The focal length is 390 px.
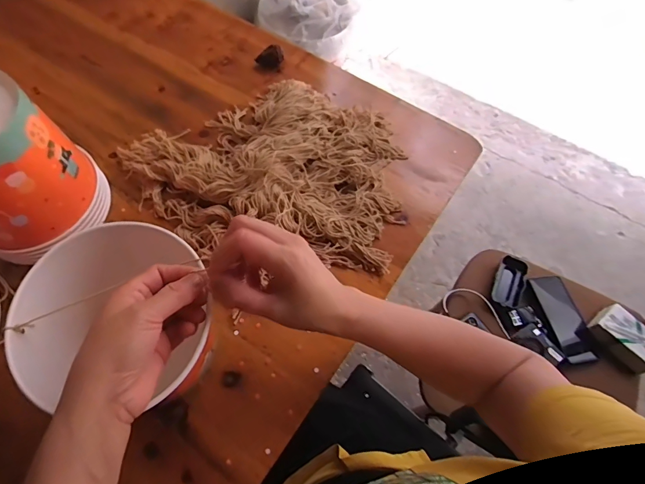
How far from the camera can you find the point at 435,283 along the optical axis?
1.245m

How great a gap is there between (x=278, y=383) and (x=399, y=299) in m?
0.833

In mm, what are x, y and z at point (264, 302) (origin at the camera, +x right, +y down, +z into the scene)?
(-46, 46, 295)

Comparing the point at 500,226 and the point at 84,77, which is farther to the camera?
the point at 500,226

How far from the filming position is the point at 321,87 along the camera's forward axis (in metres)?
0.612

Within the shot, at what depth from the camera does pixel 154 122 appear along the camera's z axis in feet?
1.817

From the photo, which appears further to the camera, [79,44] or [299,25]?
[299,25]

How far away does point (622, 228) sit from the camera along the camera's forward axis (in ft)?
4.547

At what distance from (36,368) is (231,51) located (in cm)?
54.5

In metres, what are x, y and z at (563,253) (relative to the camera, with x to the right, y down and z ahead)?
(0.765, 0.038, 1.313)

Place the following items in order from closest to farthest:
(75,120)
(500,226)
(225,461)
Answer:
(225,461), (75,120), (500,226)

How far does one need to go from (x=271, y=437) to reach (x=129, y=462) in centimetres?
14.1

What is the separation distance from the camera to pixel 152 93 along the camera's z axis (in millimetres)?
576

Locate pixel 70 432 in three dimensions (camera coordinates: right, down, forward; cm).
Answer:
(-14.9, 11.3, 21.5)

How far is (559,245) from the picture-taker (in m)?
1.306

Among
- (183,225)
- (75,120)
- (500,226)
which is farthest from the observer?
(500,226)

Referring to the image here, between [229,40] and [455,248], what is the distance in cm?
96.1

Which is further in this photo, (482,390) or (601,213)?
(601,213)

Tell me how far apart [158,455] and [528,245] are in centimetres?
127.6

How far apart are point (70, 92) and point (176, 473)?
21.95 inches

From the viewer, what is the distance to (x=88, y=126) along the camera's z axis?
21.19 inches

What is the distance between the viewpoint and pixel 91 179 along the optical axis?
1.500 ft

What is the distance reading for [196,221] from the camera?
1.575 feet
